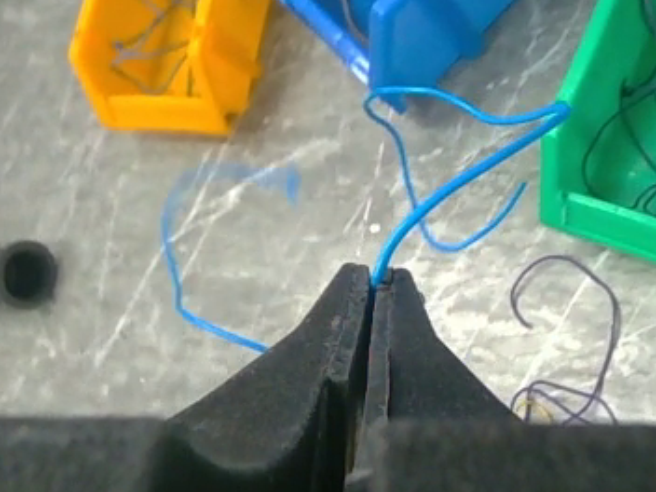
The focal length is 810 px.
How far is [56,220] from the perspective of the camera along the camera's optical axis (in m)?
0.69

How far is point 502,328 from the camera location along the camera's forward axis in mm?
490

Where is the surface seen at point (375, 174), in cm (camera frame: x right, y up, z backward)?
(3.3, 5.0, -55.3)

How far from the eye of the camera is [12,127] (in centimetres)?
73.9

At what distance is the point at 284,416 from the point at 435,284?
44.1 cm

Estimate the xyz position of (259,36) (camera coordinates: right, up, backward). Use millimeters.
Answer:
(-51, 160, -614)

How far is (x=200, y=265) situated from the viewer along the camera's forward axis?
609 millimetres

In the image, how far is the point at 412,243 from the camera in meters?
0.53

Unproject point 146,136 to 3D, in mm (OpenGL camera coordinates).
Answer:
(-144, 89, -661)

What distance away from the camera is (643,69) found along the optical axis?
470 millimetres

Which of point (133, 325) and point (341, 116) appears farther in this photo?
point (133, 325)

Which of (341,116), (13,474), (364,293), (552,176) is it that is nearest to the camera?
(13,474)

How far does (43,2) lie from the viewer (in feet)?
2.48

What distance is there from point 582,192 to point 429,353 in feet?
1.29

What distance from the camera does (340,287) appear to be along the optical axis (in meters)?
0.13

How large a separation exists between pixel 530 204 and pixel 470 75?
0.10 m

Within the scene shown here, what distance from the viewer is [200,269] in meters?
0.61

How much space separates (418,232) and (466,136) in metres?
0.07

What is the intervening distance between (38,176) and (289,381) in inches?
26.30

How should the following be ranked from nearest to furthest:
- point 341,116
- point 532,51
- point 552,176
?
point 552,176
point 532,51
point 341,116

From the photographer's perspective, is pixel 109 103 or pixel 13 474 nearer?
pixel 13 474

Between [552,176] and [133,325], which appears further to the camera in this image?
[133,325]

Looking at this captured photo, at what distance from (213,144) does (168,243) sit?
8.2 centimetres
